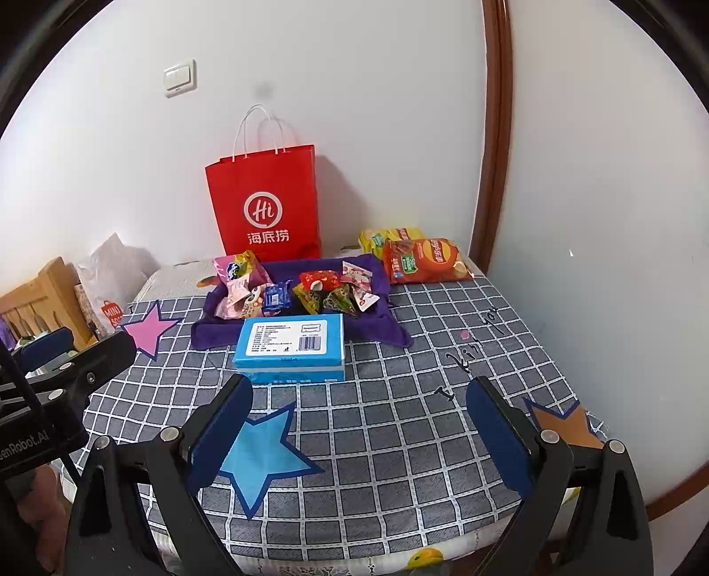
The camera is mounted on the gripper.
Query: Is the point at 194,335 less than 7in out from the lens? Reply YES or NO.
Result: NO
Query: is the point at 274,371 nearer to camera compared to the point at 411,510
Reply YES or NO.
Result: NO
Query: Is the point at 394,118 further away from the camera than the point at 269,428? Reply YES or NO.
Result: YES
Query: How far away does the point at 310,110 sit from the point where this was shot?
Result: around 20.2in
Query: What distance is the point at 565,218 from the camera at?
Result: around 17.5in
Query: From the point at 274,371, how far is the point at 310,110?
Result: around 22.0in
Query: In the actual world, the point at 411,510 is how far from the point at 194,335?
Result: around 17.0in
